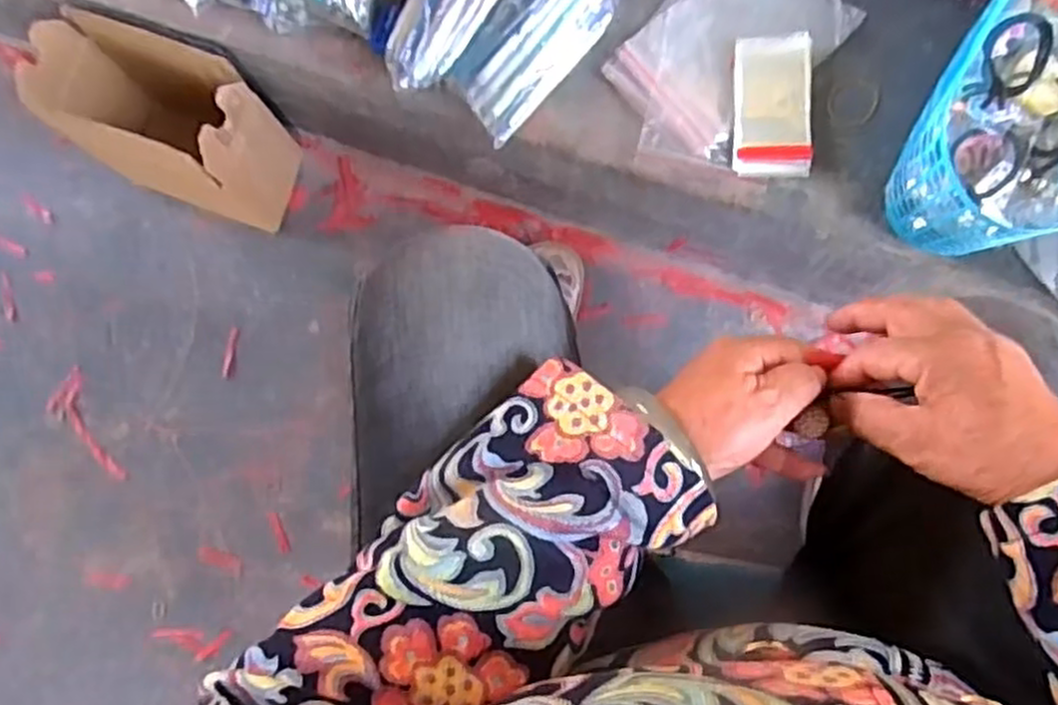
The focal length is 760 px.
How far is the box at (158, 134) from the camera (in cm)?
80.2
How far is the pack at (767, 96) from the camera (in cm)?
66.4
